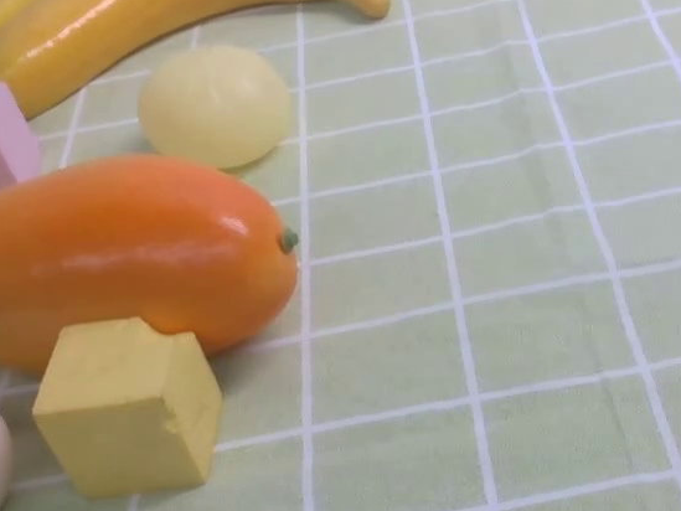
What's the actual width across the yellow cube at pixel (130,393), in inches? 2.1
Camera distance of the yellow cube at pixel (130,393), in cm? 30.0
